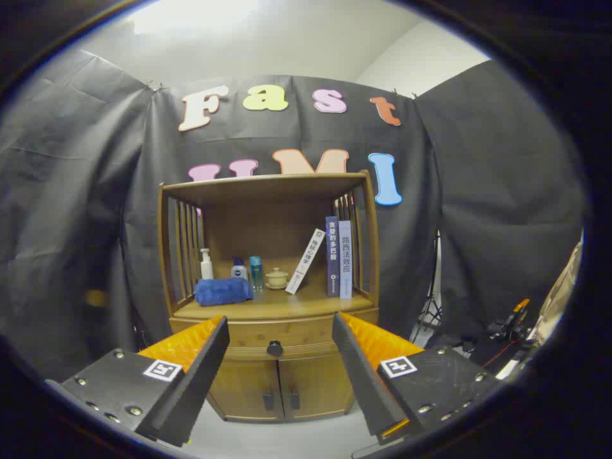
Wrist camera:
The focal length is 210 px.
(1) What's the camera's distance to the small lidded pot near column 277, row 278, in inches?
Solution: ~27.9 in
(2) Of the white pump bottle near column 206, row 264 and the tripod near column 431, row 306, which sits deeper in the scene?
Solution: the tripod
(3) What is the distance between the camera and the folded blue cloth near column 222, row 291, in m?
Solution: ~0.541 m
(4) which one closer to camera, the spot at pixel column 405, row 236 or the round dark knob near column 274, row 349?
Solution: the round dark knob near column 274, row 349
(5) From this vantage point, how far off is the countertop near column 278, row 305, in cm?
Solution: ~55.2 cm
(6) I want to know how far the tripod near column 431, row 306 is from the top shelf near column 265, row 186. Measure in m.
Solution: ~1.375 m
